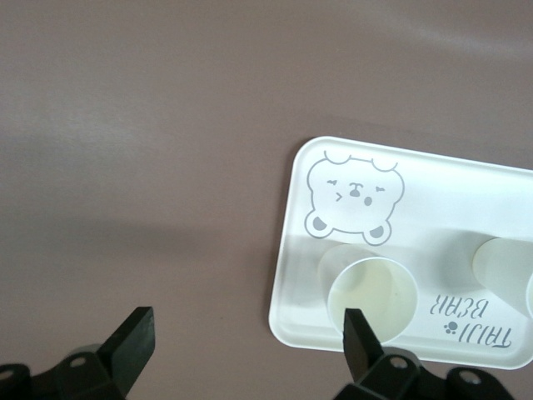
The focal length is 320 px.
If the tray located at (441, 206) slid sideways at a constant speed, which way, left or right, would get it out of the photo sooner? Right.
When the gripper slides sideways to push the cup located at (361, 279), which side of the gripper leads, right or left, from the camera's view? Right.
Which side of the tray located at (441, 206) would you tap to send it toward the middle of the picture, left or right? Right.
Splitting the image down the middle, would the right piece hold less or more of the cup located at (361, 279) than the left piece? More.
